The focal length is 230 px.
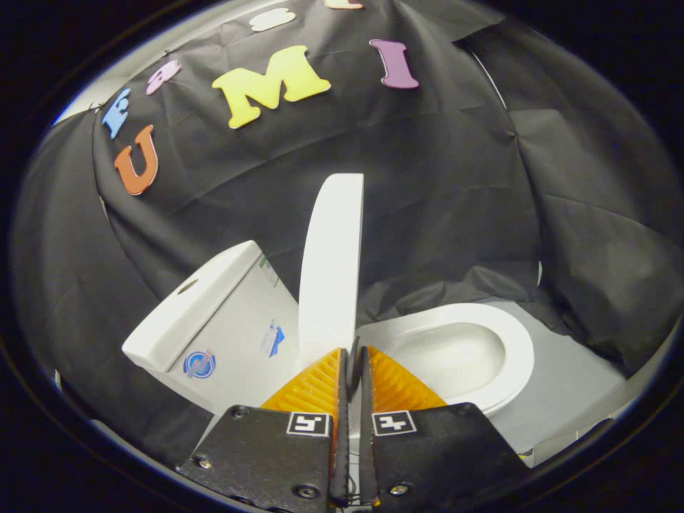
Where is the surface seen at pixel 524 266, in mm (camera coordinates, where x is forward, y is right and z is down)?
(907, 941, 54)

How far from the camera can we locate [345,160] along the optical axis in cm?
79.4

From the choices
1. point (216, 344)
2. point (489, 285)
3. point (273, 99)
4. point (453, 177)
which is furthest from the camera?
point (489, 285)

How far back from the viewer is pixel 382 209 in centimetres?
91.3

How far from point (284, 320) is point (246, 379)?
200 mm

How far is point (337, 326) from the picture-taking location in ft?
0.45

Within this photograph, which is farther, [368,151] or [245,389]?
[368,151]

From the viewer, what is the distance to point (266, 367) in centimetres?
34.9

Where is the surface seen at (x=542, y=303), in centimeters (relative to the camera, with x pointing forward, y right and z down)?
(78.1, 98.6, 26.3)

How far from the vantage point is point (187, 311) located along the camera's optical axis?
248mm

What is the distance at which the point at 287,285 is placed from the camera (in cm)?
109.7

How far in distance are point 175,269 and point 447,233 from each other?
1317 mm

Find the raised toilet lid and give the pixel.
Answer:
(331, 264)

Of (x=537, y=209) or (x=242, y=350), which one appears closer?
(x=242, y=350)

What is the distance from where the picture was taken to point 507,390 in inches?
9.82

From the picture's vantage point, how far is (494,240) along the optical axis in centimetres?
92.3

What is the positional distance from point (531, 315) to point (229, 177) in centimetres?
150.0

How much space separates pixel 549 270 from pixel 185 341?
4.106 feet
